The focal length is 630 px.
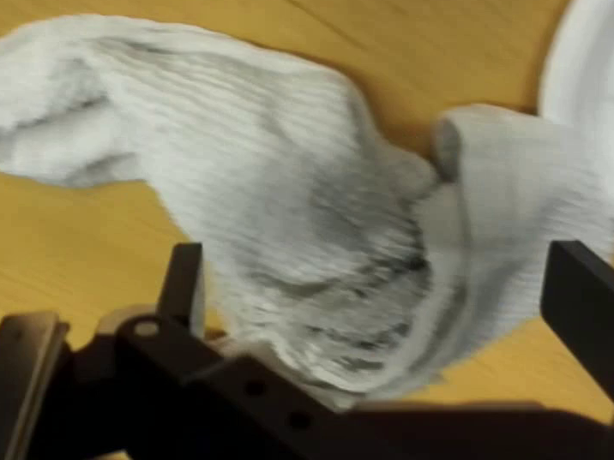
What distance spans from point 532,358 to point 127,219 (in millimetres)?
235

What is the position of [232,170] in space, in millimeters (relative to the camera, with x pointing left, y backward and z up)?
(29, -239, 23)

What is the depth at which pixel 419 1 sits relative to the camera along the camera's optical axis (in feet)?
0.760

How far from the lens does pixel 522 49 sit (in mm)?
245

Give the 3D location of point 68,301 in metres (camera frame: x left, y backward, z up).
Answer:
(0.126, -0.326, -0.038)

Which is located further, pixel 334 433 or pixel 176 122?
pixel 176 122

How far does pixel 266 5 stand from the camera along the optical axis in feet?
0.753

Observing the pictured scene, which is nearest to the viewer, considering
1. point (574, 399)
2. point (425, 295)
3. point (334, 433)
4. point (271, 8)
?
point (334, 433)

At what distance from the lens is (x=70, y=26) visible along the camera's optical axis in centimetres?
22.5

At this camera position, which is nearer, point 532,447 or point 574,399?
point 532,447

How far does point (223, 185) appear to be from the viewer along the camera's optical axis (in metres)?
0.242

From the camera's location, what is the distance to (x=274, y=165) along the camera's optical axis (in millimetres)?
238

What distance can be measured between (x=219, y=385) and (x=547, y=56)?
20.5 centimetres

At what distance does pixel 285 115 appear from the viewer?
0.767ft

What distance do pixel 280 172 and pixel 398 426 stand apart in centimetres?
15.2

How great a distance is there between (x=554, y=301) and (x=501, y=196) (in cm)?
7.9

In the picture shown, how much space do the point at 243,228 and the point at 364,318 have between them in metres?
0.067

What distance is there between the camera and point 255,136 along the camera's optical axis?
234mm

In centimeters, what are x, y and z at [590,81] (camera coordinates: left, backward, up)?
(-10.7, -24.3, 5.6)

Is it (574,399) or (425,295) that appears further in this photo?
(574,399)

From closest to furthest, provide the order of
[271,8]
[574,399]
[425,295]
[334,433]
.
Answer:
[334,433], [271,8], [425,295], [574,399]

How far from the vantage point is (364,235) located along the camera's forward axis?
25.2 centimetres

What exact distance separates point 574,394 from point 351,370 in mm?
174
